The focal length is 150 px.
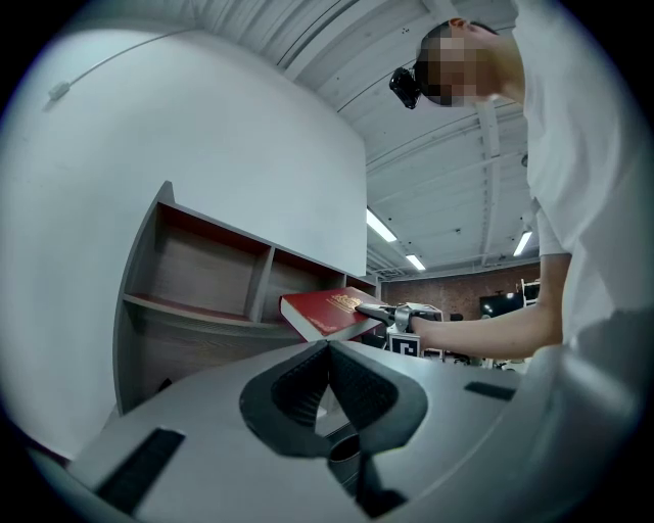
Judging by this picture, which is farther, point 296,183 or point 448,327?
point 296,183

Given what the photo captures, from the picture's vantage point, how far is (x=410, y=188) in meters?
1.990

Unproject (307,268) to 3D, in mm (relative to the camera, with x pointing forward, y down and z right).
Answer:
(575, 23, -75)

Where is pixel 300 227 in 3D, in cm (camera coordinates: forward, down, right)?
(66.1, -15.3, -11.4)

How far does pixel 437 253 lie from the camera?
3613 millimetres

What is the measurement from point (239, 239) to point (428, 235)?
3.613 meters

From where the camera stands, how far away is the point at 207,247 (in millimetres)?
391

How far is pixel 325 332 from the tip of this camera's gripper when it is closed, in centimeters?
14.8

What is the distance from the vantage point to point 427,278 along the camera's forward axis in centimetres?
427.9

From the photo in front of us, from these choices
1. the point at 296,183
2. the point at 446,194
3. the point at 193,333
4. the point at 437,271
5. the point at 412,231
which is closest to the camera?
the point at 193,333

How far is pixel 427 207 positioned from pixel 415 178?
2.337 feet

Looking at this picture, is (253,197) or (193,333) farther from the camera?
(253,197)

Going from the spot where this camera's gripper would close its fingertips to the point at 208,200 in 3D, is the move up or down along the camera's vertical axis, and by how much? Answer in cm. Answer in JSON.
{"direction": "up", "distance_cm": 25.3}

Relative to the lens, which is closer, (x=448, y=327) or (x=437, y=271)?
(x=448, y=327)

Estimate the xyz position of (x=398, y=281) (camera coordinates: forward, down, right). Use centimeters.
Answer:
(498.1, 66.7, 243.4)

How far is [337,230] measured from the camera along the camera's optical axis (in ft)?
2.730

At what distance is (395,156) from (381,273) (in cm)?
379.8

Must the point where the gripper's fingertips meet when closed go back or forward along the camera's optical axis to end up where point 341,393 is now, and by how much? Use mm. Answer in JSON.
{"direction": "back", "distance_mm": 25}

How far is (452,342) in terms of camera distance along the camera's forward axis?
20.8cm

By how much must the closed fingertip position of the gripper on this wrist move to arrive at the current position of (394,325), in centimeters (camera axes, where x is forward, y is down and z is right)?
(16.2, 6.9, 12.3)

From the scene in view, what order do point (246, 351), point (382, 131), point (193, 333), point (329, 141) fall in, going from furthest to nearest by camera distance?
point (382, 131), point (329, 141), point (246, 351), point (193, 333)

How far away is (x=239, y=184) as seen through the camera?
1.607ft

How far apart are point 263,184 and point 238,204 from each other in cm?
14.6

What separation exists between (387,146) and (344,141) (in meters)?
0.735

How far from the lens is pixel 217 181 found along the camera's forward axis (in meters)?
0.432

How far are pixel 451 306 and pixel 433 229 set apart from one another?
2.621 metres

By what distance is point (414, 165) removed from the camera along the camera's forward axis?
164.9 centimetres
